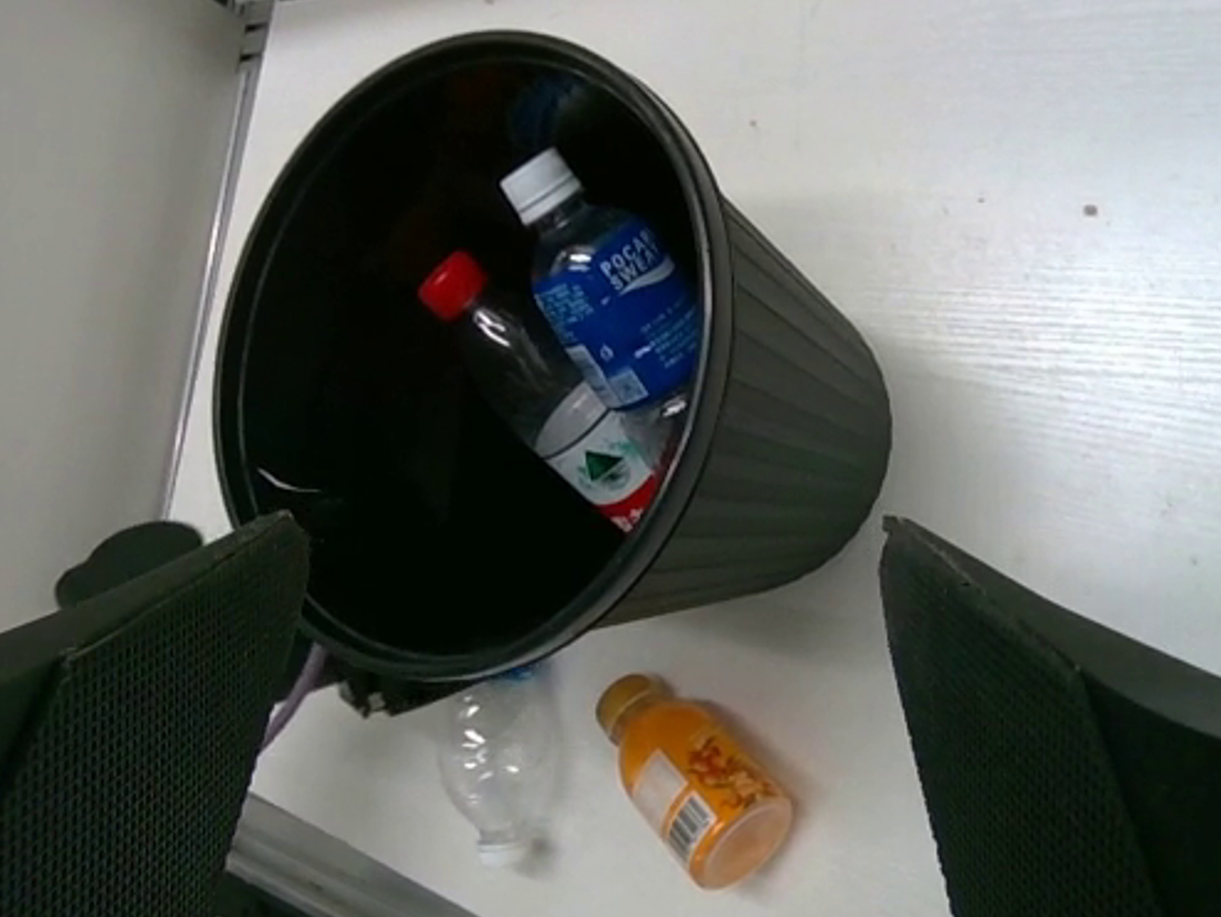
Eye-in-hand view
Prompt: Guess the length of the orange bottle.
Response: I'd guess 12.5 centimetres.

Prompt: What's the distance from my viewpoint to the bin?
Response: Close to 46.2 centimetres.

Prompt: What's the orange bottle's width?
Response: Roughly 6.1 centimetres.

